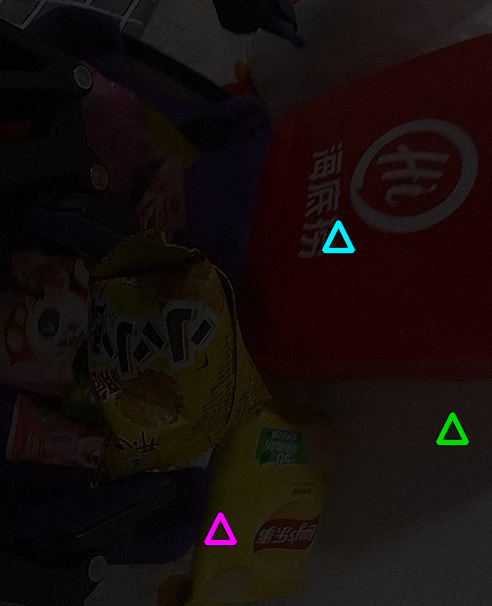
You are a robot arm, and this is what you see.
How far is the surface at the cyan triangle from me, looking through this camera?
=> 214 mm.
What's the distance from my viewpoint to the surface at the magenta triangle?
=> 218 mm.
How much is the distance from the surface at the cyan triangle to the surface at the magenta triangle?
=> 210 mm.
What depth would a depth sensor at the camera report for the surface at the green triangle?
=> 245 mm.
